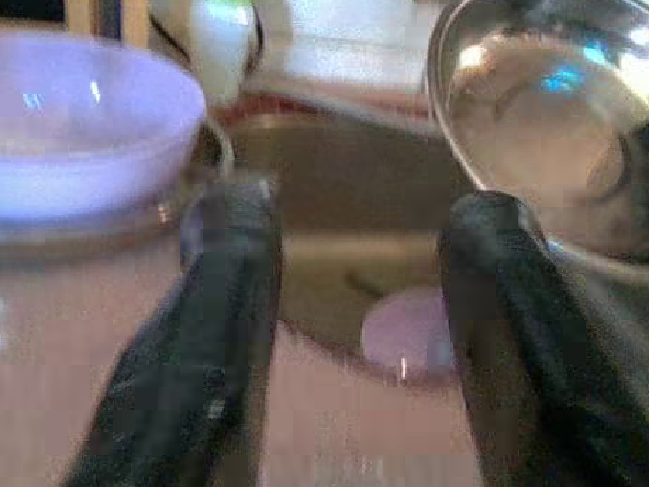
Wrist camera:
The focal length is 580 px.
Work out how far pixel <500, 64> is from the camera's viewpoint. Use metres. 0.286 metres from the camera.
Report the depth value at pixel <406, 19>. Use metres. It's about 0.558 metres away.
Estimate the distance from the camera to pixel <57, 14>. Use metres. 0.332 metres or so.
Is it the case that pixel <9, 352> is closer to the camera than pixel <566, 38>? (yes/no) Yes
